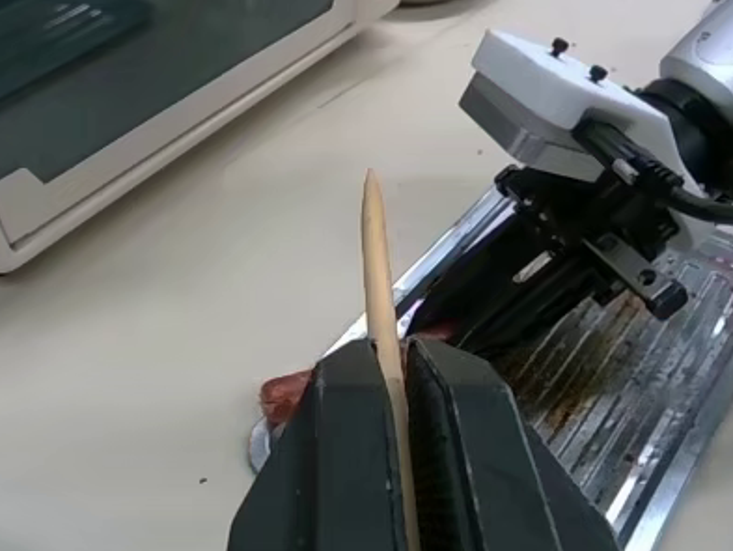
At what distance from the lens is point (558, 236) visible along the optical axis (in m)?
0.276

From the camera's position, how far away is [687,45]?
0.958 feet

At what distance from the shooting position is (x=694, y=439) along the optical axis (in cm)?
27.2

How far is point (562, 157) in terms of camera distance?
252mm

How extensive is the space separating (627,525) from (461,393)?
19.9 centimetres

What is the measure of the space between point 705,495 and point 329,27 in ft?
1.045

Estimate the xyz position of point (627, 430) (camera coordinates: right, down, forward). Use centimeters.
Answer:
(9.7, 5.8, 27.6)

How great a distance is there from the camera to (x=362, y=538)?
0.060 meters

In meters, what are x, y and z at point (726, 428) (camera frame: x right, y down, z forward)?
(0.138, 0.059, 0.286)

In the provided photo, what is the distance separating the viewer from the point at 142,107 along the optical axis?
0.358m

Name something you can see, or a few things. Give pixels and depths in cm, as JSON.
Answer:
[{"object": "wooden skewer", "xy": [379, 271], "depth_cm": 12.3}]

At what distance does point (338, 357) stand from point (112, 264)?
0.290 meters

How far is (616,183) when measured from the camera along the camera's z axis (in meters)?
0.257

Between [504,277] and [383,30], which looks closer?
[504,277]

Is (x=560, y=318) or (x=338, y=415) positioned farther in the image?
(x=560, y=318)

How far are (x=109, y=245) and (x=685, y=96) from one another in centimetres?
26.1

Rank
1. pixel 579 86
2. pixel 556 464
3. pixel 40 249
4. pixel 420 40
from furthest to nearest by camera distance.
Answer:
pixel 420 40
pixel 40 249
pixel 579 86
pixel 556 464

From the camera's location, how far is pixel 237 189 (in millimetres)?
391
